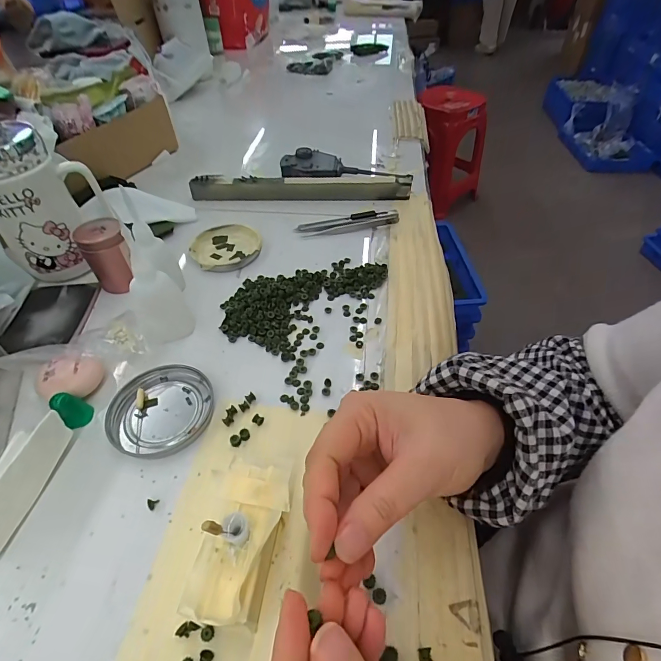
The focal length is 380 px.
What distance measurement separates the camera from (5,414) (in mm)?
306

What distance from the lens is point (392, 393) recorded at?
21.9 centimetres

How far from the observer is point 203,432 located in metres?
0.29

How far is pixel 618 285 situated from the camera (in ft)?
5.31

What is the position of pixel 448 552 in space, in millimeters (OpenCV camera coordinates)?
(73, 137, 235)

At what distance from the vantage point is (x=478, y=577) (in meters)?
0.23

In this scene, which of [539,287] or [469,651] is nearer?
[469,651]

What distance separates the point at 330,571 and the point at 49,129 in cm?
55.3

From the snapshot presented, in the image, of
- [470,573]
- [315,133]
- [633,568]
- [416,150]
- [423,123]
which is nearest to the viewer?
[633,568]

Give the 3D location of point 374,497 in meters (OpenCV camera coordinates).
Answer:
(0.020, 0.077, 0.175)

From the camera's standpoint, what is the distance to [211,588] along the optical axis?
196mm

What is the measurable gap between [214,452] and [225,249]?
0.26 meters

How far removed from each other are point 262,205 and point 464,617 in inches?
18.82

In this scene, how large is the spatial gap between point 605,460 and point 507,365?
81 mm

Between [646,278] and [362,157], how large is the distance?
4.420ft

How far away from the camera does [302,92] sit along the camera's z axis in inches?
36.55

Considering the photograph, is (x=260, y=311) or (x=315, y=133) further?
(x=315, y=133)

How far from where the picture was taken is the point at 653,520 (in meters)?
0.20

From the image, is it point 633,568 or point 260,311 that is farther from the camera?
point 260,311

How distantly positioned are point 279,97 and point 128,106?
0.52 m

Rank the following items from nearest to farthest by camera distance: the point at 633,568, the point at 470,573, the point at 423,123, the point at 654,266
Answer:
the point at 633,568, the point at 470,573, the point at 423,123, the point at 654,266

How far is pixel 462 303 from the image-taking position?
95.1 cm

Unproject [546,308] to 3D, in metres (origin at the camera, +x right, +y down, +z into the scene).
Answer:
(0.923, -0.094, 1.628)
